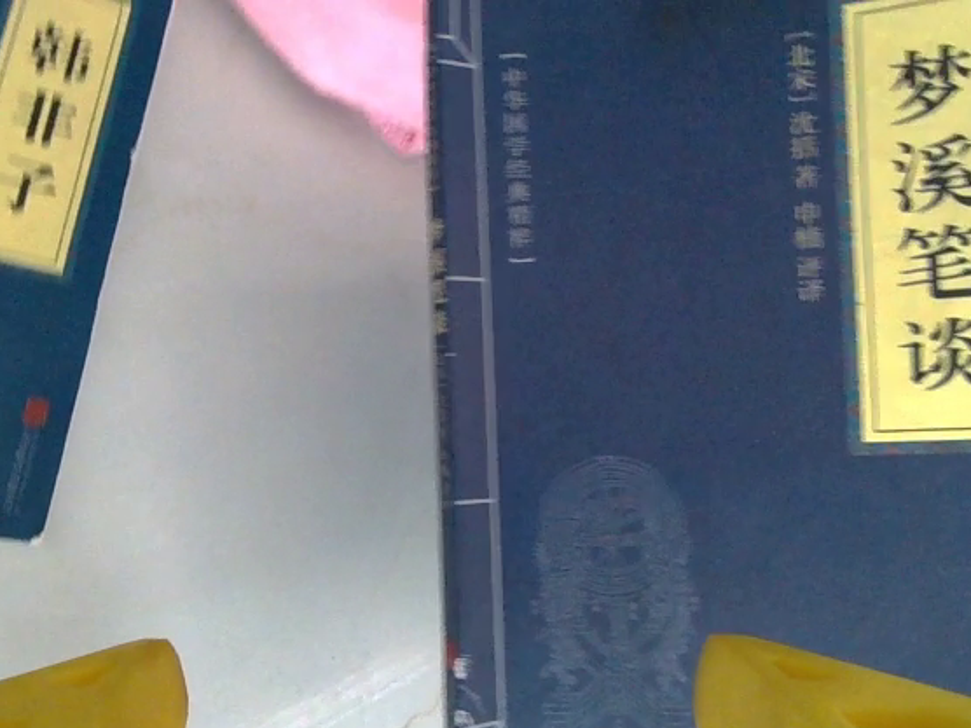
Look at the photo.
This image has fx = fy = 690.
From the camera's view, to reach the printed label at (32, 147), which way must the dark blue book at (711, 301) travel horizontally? left
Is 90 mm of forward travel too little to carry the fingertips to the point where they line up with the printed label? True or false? true
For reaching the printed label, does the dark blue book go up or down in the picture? up
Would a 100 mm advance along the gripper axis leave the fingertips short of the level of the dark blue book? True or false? false
